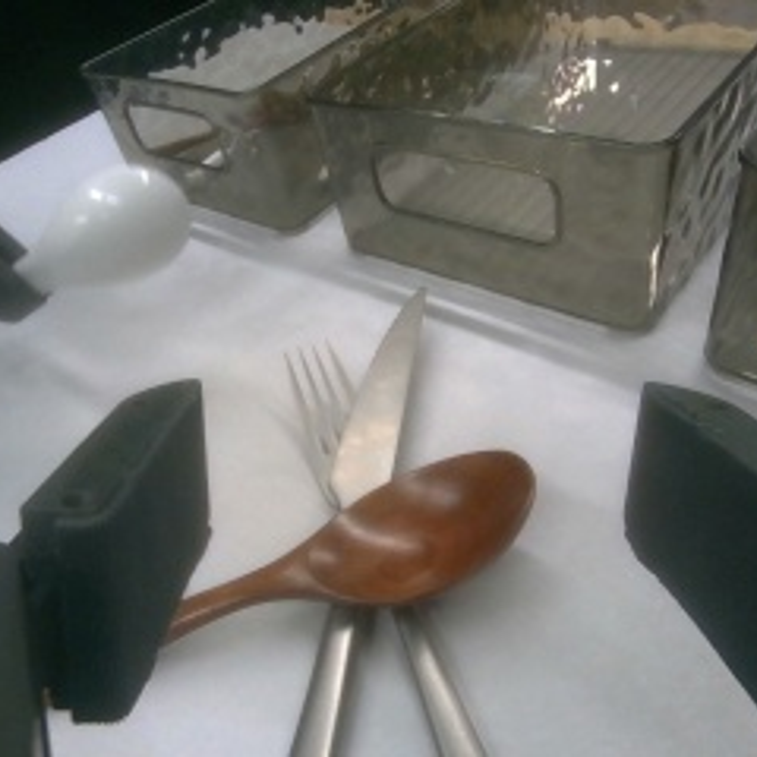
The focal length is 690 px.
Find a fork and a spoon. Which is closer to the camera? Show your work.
Fork: pixel (326, 392), depth ~ 26.8 cm
Spoon: pixel (417, 534), depth ~ 18.2 cm
Depths: 18.2 < 26.8
Closer: spoon
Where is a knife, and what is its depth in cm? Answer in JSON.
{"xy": [367, 449], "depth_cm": 22.8}
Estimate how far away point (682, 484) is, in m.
0.089
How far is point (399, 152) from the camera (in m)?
0.269
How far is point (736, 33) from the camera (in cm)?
39.4
